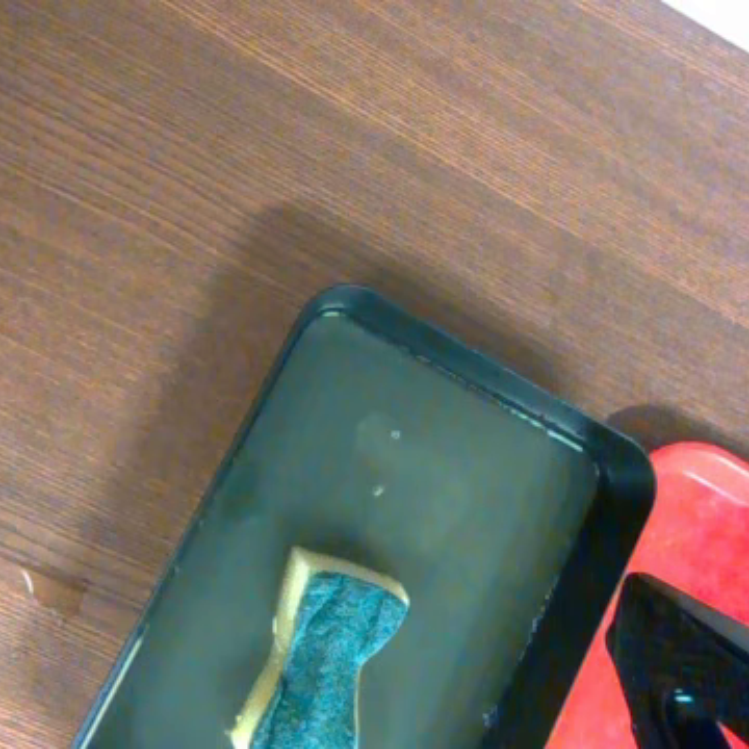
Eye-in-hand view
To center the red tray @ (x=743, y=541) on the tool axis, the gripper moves 24.7 cm to the right and 16.7 cm down.
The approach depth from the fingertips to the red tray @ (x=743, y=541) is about 21.4 cm.
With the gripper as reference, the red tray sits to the right.
